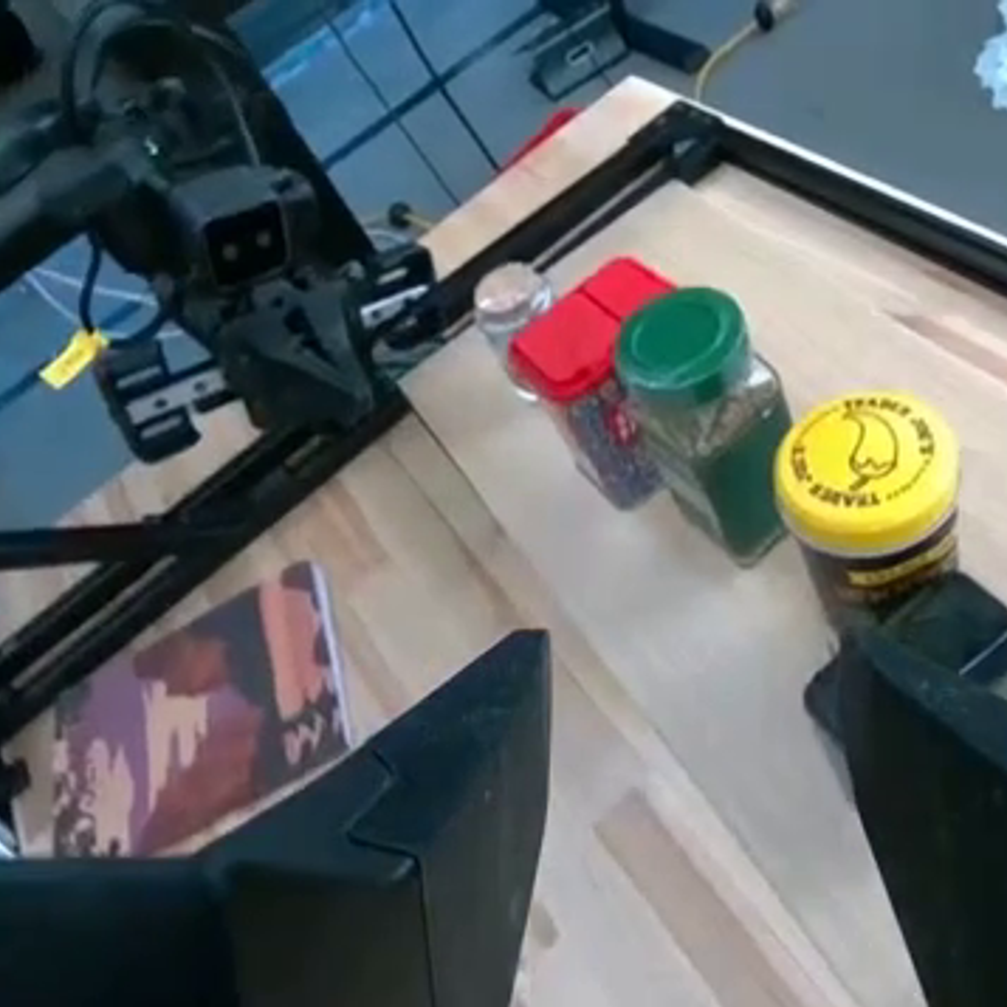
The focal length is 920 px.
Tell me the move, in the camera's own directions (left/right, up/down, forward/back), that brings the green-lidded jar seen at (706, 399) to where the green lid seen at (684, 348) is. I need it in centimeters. 0.7 to the left, then 1.7 up, then 0.2 forward
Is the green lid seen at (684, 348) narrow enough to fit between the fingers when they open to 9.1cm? Yes
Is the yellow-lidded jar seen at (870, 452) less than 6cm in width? Yes
